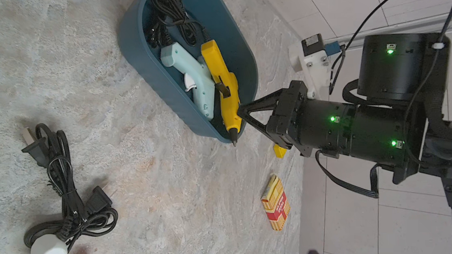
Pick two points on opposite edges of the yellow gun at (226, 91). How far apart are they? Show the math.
Physical size ≈ 14.0 cm
Edges: (210, 40), (239, 130)
Size in pixels = sqrt((239 - 210)^2 + (130 - 40)^2) = 95 px
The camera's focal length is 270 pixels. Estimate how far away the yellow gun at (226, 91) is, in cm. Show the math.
Depth = focal length * physical size / size in pixels = 270 * 14.0 / 95 = 39.8 cm
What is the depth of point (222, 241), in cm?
48.9
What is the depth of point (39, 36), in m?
0.281
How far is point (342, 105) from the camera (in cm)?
33.5
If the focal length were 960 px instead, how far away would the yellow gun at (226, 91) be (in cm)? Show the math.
Depth = focal length * physical size / size in pixels = 960 * 14.0 / 95 = 141.5 cm
